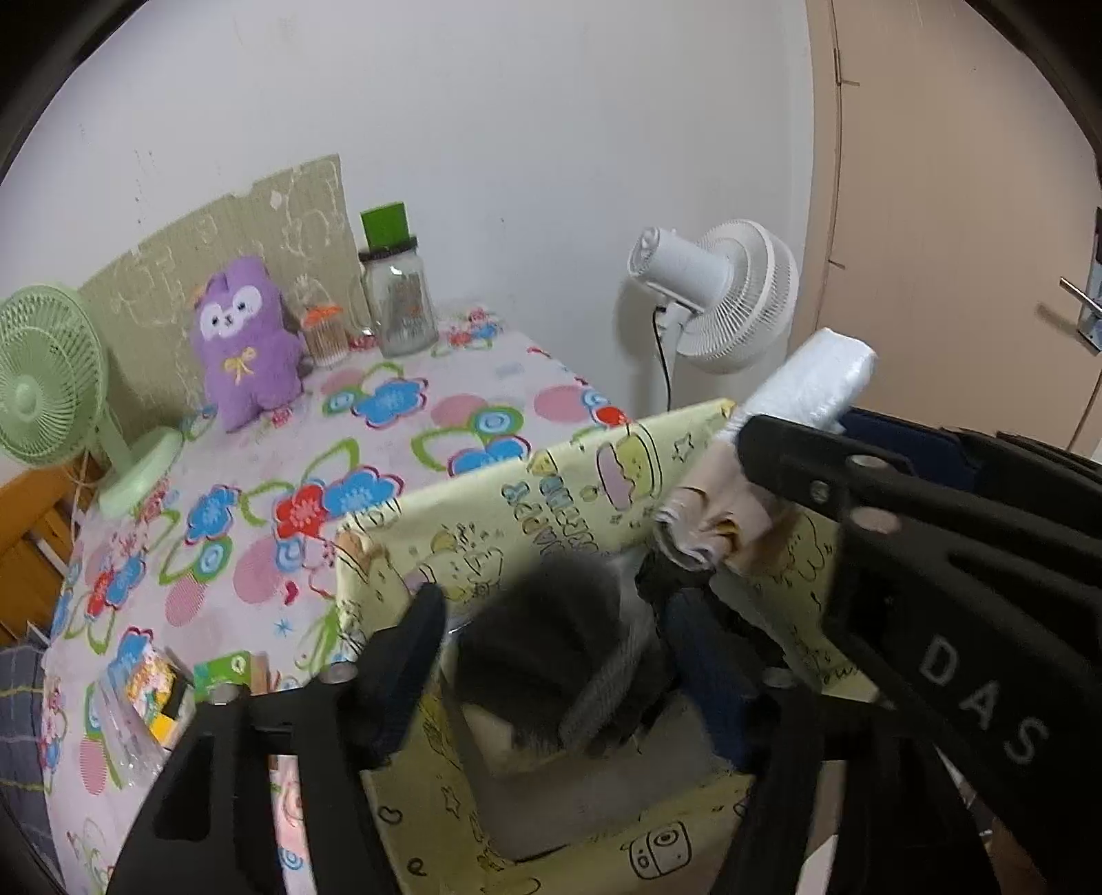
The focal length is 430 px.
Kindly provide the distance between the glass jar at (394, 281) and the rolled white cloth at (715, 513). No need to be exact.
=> About 46 centimetres apart.
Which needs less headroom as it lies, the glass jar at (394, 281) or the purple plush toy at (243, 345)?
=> It's the glass jar.
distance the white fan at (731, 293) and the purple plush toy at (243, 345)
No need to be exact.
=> Looks like 69 centimetres.
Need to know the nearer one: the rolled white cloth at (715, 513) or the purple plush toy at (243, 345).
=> The nearer one is the rolled white cloth.
